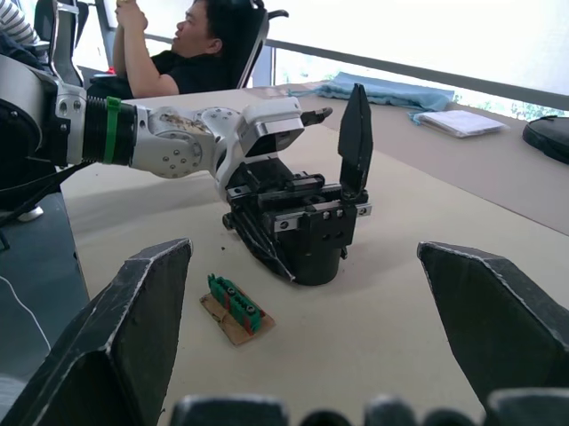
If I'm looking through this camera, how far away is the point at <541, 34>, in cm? around 75.7 cm
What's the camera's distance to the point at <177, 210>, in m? around 0.341 m
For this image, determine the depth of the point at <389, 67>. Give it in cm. around 105.6 cm
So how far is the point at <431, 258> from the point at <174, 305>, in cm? around 7.0 cm
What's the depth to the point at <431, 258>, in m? around 0.098 m
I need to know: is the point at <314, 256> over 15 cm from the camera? yep
